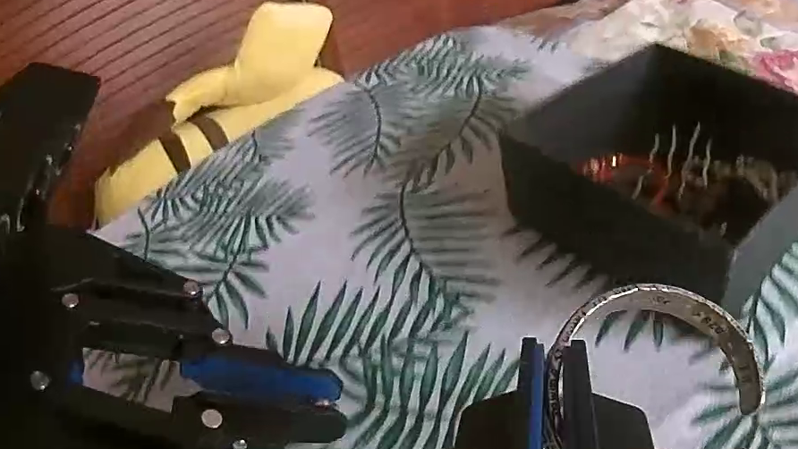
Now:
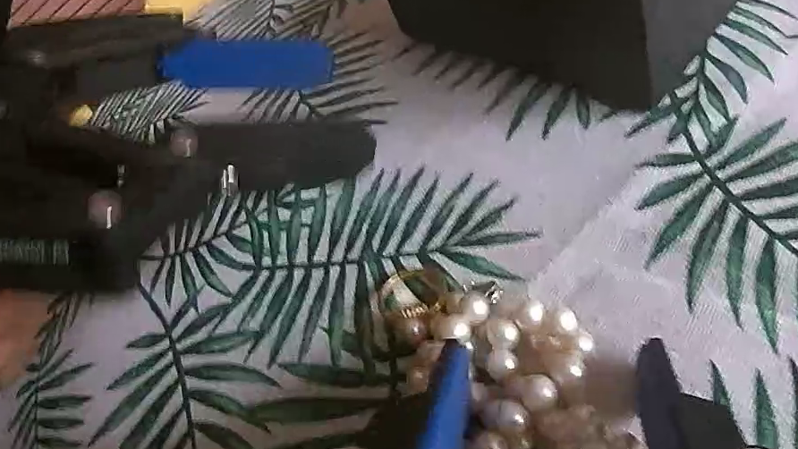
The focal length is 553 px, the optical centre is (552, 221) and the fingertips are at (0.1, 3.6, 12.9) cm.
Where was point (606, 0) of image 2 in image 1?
[700, 270]
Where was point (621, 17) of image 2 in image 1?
[708, 284]
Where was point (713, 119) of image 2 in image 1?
[756, 356]
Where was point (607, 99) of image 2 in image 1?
[678, 325]
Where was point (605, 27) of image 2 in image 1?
[693, 284]
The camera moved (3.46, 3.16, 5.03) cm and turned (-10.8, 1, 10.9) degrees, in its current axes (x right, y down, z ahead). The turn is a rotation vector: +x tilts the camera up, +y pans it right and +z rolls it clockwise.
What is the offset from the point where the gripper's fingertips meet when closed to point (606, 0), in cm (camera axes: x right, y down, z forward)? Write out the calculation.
In image 1: (700, 270)
Lens distortion: too large to triangulate
Depth by eye ≈ 14.7 cm
Right of the camera ≈ 1.5 cm
Down from the camera ≈ -6.3 cm
Offset = (right, down, depth) - fingertips = (1.5, -6.3, 14.7) - (0.1, 3.6, 12.9) = (1.4, -9.9, 1.8) cm
Between the fingers? no
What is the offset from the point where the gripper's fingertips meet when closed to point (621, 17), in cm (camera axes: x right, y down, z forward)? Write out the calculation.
In image 1: (708, 284)
Lens distortion: too large to triangulate
Depth by eye ≈ 15.0 cm
Right of the camera ≈ 2.0 cm
Down from the camera ≈ -5.9 cm
Offset = (right, down, depth) - fingertips = (2.0, -5.9, 15.0) - (0.1, 3.6, 12.9) = (1.9, -9.5, 2.1) cm
Between the fingers? no
